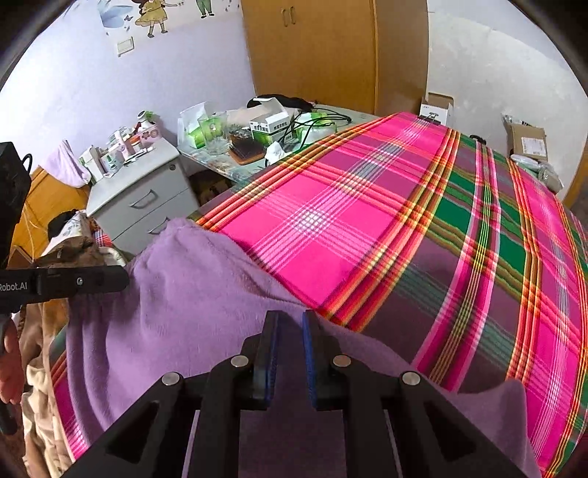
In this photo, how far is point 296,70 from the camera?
0.777 metres

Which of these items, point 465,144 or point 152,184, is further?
point 152,184

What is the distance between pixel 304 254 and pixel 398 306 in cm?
7.7

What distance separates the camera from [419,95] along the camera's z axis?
0.799 metres

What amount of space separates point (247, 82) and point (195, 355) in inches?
56.37

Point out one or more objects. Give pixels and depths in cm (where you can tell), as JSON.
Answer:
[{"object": "garment", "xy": [176, 316], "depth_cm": 12.1}, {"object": "wooden wardrobe", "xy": [331, 50]}]

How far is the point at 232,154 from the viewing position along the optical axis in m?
0.544

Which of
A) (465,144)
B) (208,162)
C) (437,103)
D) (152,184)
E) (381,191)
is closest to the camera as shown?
(381,191)

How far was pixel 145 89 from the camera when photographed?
0.699 metres

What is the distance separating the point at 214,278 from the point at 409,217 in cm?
16.6

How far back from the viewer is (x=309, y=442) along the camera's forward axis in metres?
0.082

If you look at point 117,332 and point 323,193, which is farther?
point 323,193

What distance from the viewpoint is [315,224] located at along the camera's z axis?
18.4 centimetres

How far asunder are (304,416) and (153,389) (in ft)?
0.231

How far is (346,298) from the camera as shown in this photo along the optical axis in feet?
0.462

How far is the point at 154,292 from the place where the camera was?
131 millimetres

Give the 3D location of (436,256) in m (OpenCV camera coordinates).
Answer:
(0.114, -0.001, 0.150)

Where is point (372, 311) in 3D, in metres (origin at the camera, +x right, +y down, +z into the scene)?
(0.051, 0.035, 0.133)
